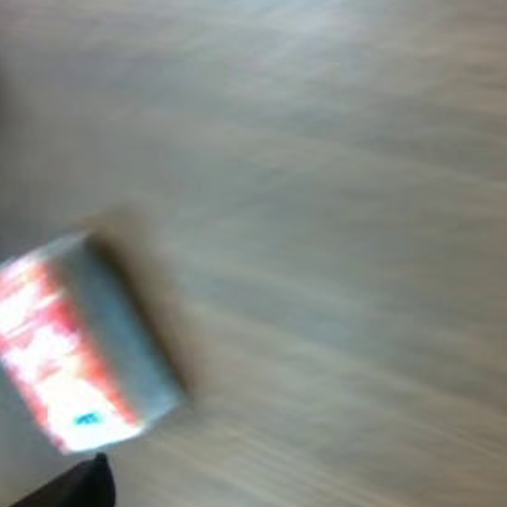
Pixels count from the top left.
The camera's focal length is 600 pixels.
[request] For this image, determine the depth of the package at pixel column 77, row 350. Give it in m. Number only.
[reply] 0.202
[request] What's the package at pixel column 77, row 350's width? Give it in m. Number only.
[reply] 0.056
